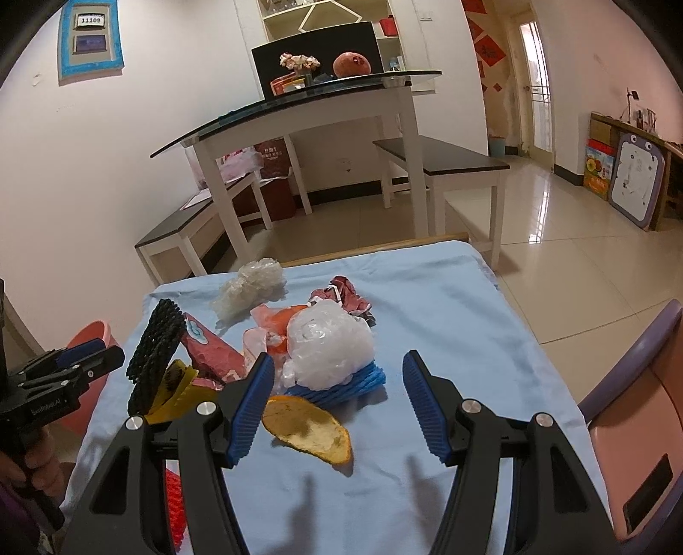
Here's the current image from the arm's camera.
camera range to the spot at pixel (x=514, y=168) - 2.10 metres.
the spot at pixel (x=534, y=307) camera range - 0.79 metres.
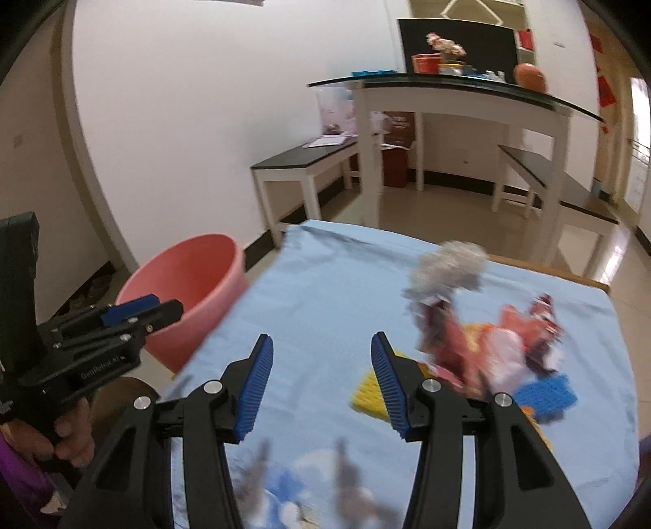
camera range to the spot at pixel (x=256, y=137) - 1.00 metres.
the spot at pixel (x=509, y=150) camera range - 0.96 metres.
